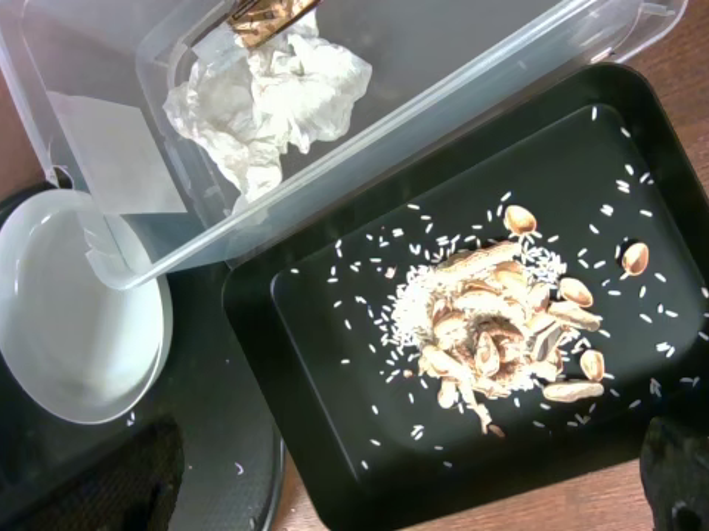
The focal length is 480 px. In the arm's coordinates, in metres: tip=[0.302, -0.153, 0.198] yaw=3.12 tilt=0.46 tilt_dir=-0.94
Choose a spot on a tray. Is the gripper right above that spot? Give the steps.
Tray: pixel (585, 137)
Where the gripper would land: (507, 303)
Gap right in the picture: about 0.041 m
Gap up in the picture: about 0.096 m
Picture right, in the arm's axes = (cos(yaw), sin(yaw)) = (cos(3.12), sin(3.12)) = (-1.000, 0.022)
Picture up, in the arm's axes = (-sin(yaw), cos(yaw)) = (-0.022, -1.000)
Move = gap right * picture right + gap up * picture up = 0.041 * (-1.000, 0.022) + 0.096 * (-0.022, -1.000) = (-0.043, -0.095) m
New position = tip + move = (0.302, -0.153) + (-0.043, -0.095) = (0.259, -0.248) m
Distance to move = sqrt((-0.043)^2 + (-0.095)^2) = 0.104 m
Lined up (within 0.02 m)? 0.104 >= 0.02, so no
